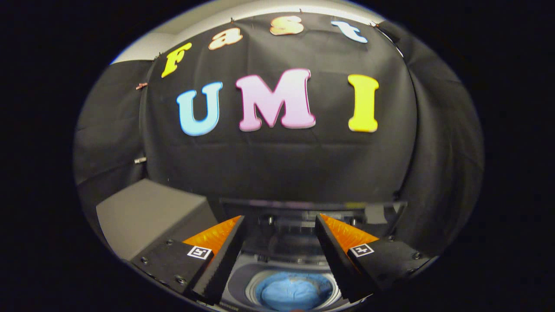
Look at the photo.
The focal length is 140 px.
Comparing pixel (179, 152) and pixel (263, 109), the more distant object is pixel (179, 152).
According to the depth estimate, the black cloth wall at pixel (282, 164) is 69.6 cm from the camera.
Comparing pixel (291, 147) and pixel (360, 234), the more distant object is pixel (291, 147).
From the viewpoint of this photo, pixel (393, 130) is 56.1 cm away.
